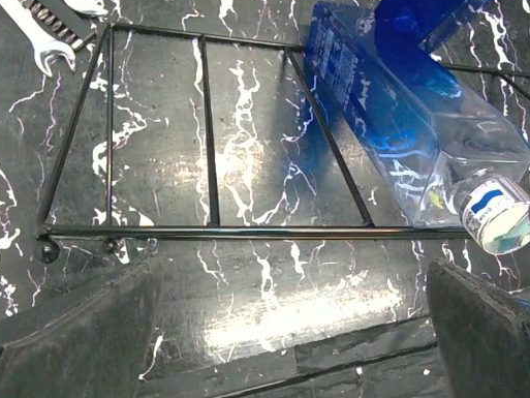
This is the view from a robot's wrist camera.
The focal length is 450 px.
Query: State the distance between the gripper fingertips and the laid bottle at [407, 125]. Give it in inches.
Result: 5.8
